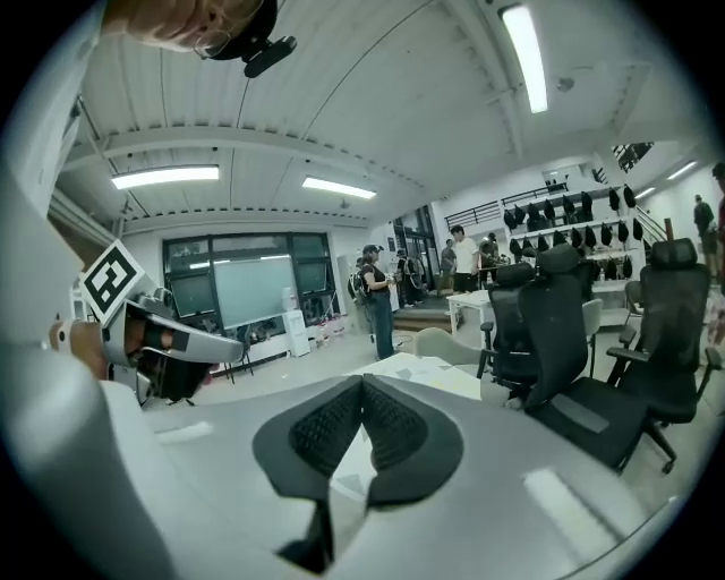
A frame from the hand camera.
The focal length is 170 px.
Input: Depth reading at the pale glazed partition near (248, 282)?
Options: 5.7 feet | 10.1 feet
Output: 10.1 feet
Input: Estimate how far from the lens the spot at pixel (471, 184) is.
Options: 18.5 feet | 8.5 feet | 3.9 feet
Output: 8.5 feet
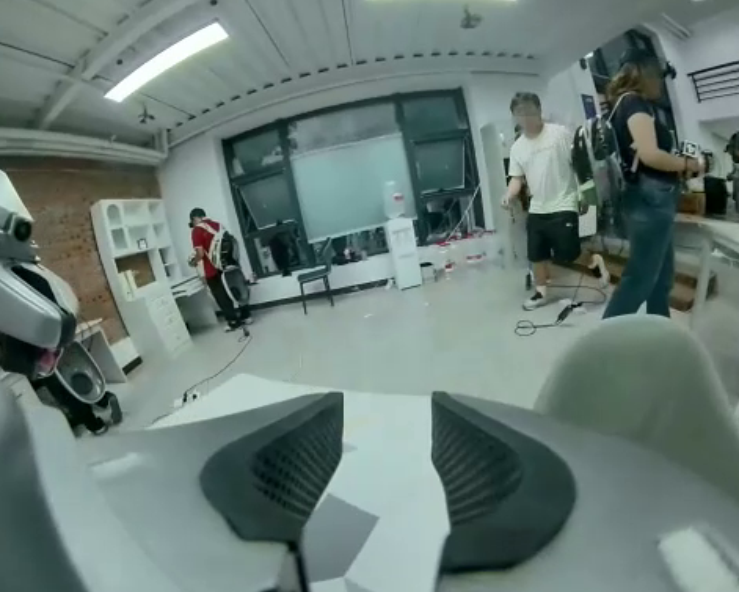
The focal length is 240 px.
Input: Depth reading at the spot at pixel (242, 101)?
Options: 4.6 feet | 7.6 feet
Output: 7.6 feet
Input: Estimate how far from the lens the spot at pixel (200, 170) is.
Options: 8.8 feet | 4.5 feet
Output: 8.8 feet
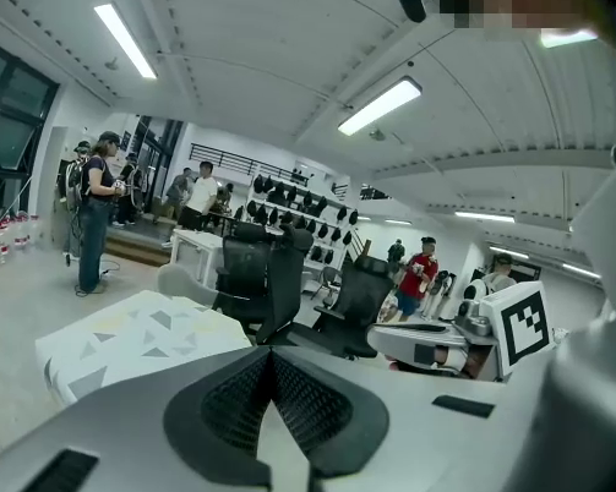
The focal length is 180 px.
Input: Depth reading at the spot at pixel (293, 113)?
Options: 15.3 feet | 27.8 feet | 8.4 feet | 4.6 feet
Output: 8.4 feet
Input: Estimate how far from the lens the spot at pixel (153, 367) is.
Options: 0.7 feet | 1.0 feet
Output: 1.0 feet
